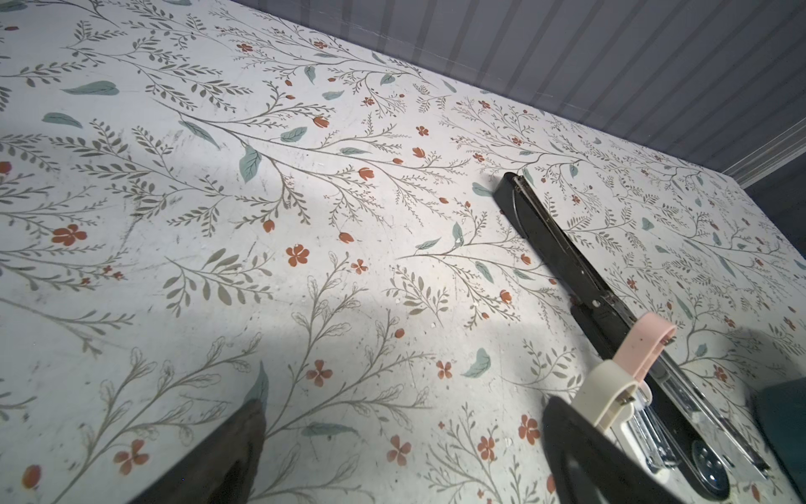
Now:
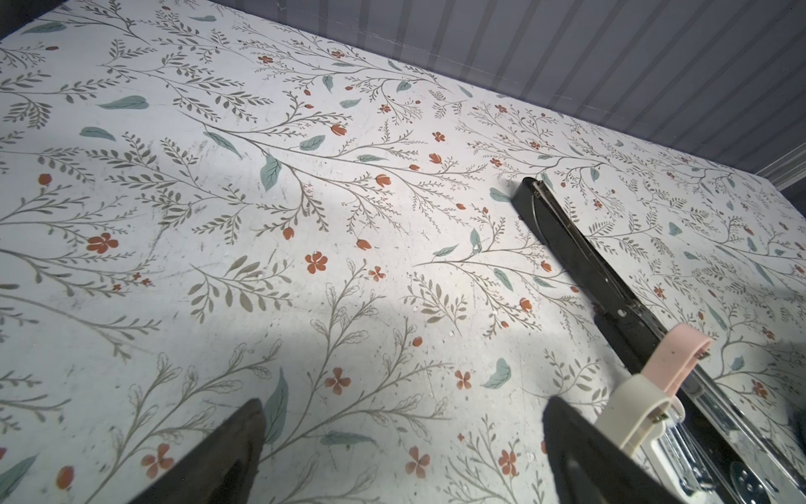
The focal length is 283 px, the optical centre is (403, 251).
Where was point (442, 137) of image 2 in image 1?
[426, 132]
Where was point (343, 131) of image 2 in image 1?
[325, 123]
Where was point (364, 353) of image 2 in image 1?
[346, 345]
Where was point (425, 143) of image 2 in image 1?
[409, 136]
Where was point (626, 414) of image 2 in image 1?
[596, 398]
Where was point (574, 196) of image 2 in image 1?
[553, 191]
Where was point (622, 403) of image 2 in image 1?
[593, 387]
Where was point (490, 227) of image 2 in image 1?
[472, 221]
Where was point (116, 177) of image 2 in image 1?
[83, 166]
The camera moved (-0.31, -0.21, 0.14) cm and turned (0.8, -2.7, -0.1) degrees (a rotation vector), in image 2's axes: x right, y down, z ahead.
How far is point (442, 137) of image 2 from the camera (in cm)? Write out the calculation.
Same point in image 1: (426, 132)
Lens distortion: small
Without the rotation = (426, 132) rotated by (-0.8, 2.7, 0.1) degrees = (440, 136)
Shift in x = 440 - 442 = -2 px, too small to triangulate
Depth by eye: about 33.7 cm
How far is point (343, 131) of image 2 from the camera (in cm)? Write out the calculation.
Same point in image 1: (325, 123)
Lens distortion: small, but non-square pixels can throw off triangulation
Depth by eye: about 29.4 cm
